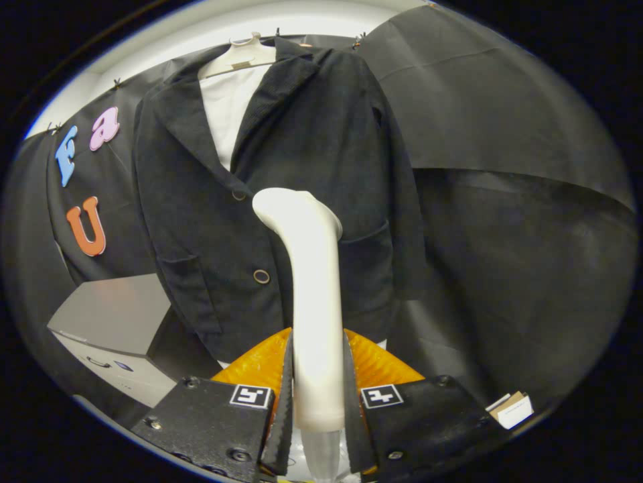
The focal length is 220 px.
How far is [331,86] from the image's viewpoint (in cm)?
22.4

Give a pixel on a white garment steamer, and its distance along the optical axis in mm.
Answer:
(313, 295), 128 mm

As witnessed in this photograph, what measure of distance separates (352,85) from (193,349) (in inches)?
23.93

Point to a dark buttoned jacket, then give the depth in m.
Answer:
(296,168), 0.254 m

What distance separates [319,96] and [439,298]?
2.426 ft

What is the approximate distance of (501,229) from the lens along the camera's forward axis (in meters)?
0.351

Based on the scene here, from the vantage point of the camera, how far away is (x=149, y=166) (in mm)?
213

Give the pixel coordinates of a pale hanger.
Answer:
(239,57)

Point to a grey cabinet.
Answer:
(112, 318)

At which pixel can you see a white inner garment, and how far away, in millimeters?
(228, 111), 219 millimeters

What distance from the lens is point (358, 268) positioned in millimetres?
297

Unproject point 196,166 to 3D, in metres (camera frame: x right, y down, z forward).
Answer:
(-0.158, -0.109, 0.225)

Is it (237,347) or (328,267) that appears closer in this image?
(328,267)

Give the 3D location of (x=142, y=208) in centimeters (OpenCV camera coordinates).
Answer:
(-27.9, -6.0, 24.4)

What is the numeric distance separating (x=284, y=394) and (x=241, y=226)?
0.234 meters

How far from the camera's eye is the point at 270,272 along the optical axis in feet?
0.927

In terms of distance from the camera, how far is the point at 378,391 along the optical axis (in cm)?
6.2

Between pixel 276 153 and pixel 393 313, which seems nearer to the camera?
pixel 276 153

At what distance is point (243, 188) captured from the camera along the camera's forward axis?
23.8cm

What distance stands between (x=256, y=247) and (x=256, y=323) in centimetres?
13.4

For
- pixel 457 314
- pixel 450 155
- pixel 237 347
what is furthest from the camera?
pixel 457 314

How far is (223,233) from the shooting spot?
26.1 cm
